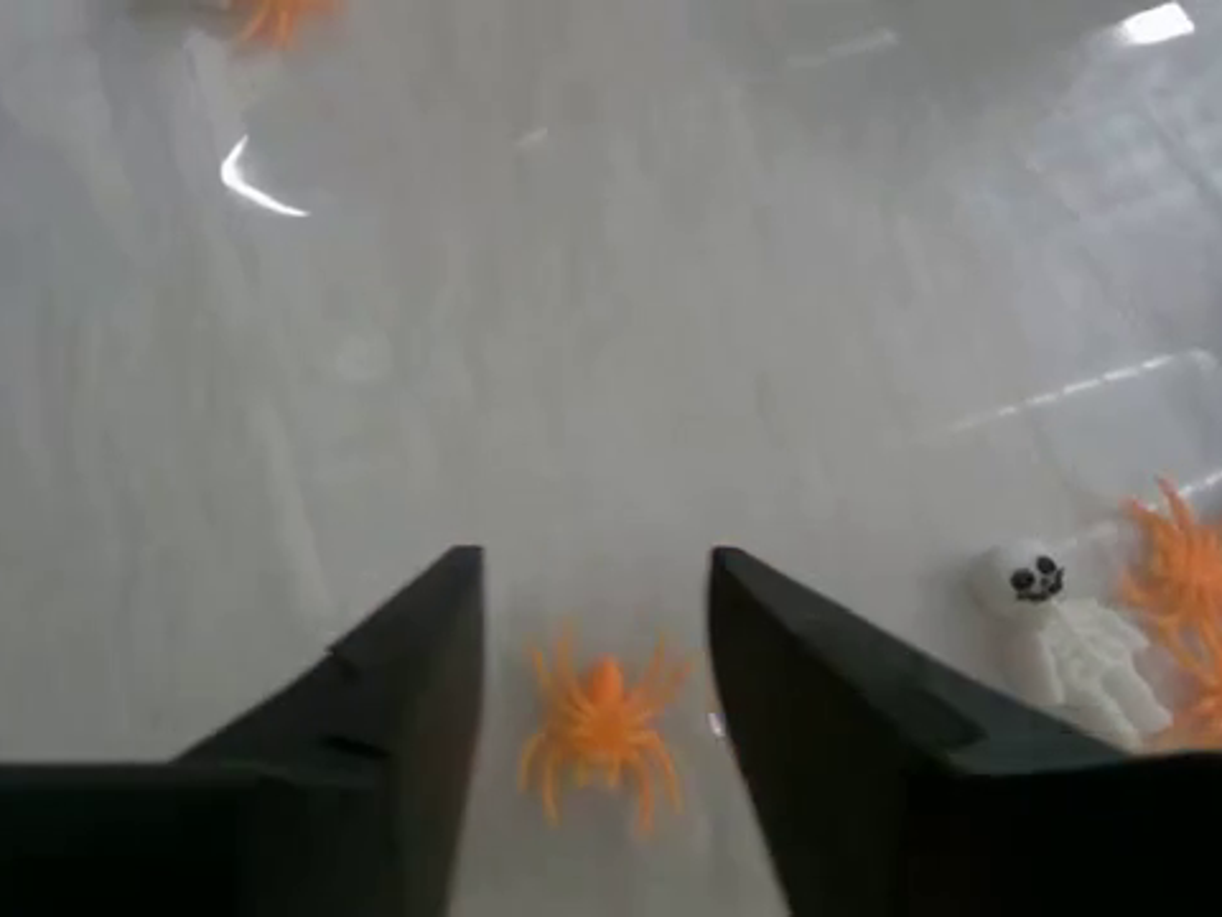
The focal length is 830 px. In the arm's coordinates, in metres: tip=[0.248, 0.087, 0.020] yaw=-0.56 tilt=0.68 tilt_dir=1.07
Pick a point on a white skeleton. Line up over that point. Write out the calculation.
White skeleton: pixel (1075, 645)
Going straight down, the gripper lands at: (611, 623)
Error right in the image ~ 0.071 m
Error up in the image ~ -0.005 m
Image right, in the arm's axes = (cos(yaw), sin(yaw)) = (cos(-0.56), sin(-0.56)) = (0.847, -0.531)
Image up, in the arm's axes = (-sin(yaw), cos(yaw)) = (0.531, 0.847)
Move = error right * image right + error up * image up = 0.071 * (0.847, -0.531) + (-0.005) * (0.531, 0.847) = (0.057, -0.042) m
Goal = tip + move = (0.248, 0.087) + (0.057, -0.042) = (0.305, 0.045) m
Distance to move = sqrt(0.057**2 + (-0.042)**2) = 0.071 m
Already lined up (within 0.02 m)? 0.071 >= 0.02, so no
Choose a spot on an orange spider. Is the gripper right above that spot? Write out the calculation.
Orange spider: pixel (602, 729)
Going straight down, the gripper lands at: (611, 623)
Error right in the image ~ -0.002 m
Error up in the image ~ -0.017 m
Image right, in the arm's axes = (cos(yaw), sin(yaw)) = (cos(-0.56), sin(-0.56)) = (0.847, -0.531)
Image up, in the arm's axes = (-sin(yaw), cos(yaw)) = (0.531, 0.847)
Move = error right * image right + error up * image up = -0.002 * (0.847, -0.531) + (-0.017) * (0.531, 0.847) = (-0.011, -0.013) m
Goal = tip + move = (0.248, 0.087) + (-0.011, -0.013) = (0.237, 0.074) m
Distance to move = sqrt((-0.011)**2 + (-0.013)**2) = 0.017 m
Lined up (within 0.02 m)? 0.017 < 0.02, so yes
